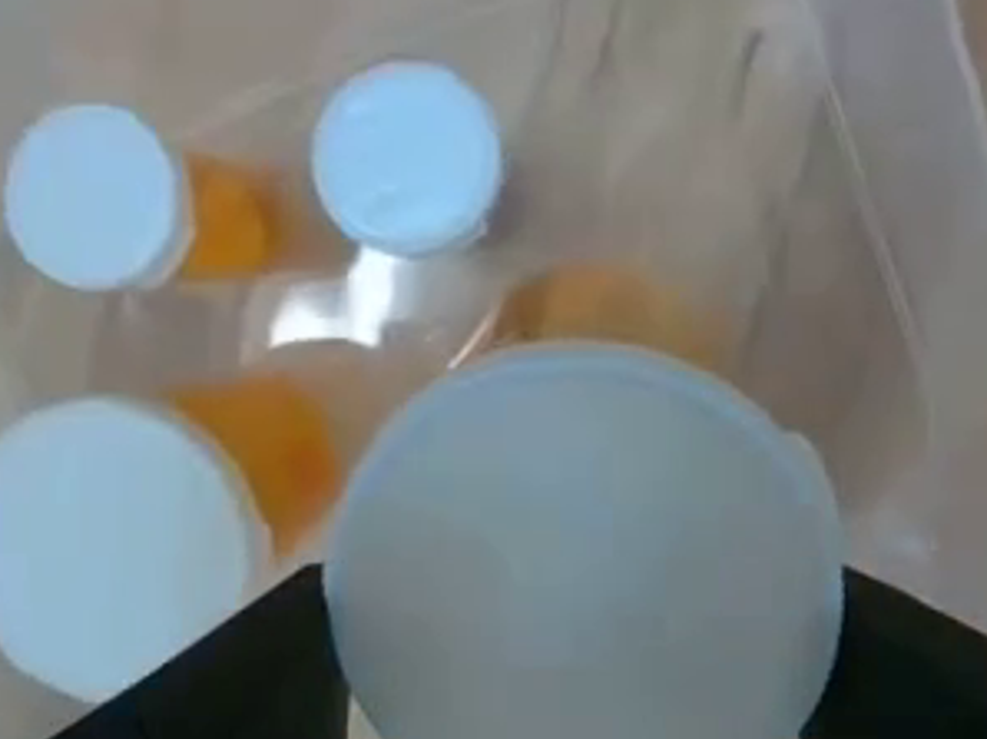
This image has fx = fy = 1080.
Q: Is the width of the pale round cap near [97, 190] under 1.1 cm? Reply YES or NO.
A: NO.
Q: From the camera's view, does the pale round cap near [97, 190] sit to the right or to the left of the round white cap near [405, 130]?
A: Left.
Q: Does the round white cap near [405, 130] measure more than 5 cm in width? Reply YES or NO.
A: NO.
